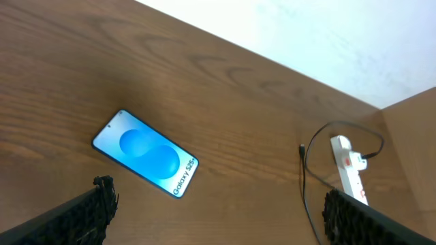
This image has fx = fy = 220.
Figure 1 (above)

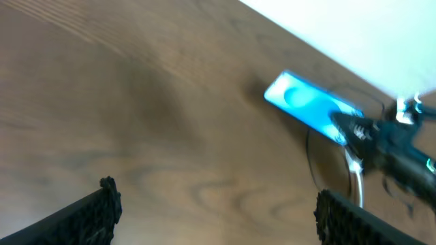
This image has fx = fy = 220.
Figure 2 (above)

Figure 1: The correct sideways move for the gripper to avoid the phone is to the right.
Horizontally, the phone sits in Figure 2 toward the right.
